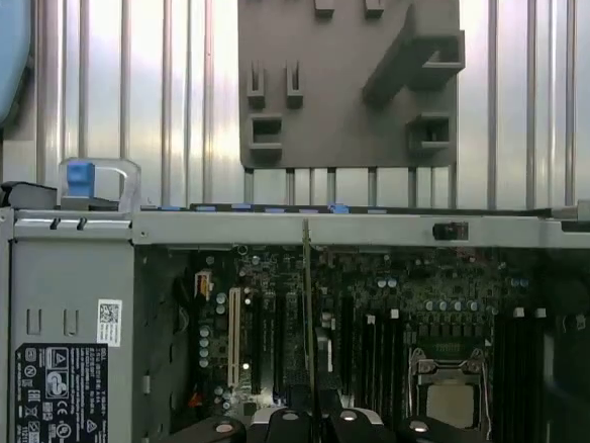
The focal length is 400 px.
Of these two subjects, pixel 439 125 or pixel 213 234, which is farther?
pixel 439 125

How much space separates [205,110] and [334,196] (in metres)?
0.149

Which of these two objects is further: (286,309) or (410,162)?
(410,162)

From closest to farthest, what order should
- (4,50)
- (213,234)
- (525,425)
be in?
1. (213,234)
2. (4,50)
3. (525,425)

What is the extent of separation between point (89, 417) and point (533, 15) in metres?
0.508

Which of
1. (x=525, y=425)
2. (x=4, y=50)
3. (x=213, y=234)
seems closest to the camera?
(x=213, y=234)

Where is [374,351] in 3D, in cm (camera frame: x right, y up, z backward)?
(7.3, -11.9, -36.5)

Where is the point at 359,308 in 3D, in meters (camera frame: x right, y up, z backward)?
(0.059, -0.080, -0.367)

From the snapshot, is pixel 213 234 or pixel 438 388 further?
pixel 438 388

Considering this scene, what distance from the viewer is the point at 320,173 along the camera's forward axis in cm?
38.8

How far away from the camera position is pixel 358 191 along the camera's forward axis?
39.0cm

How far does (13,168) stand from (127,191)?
0.705ft

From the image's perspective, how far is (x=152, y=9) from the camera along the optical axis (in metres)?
0.385

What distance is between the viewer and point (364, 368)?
0.364 meters

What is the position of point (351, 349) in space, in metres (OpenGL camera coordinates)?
(0.051, -0.117, -0.364)

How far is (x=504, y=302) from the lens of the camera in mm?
374

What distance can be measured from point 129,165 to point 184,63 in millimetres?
181

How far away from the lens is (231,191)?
1.257 feet

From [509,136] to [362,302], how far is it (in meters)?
0.221

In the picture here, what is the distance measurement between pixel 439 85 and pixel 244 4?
200mm

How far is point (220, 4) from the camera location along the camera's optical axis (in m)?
0.389

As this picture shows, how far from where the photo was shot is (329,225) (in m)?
0.216

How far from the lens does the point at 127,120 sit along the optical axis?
379 millimetres
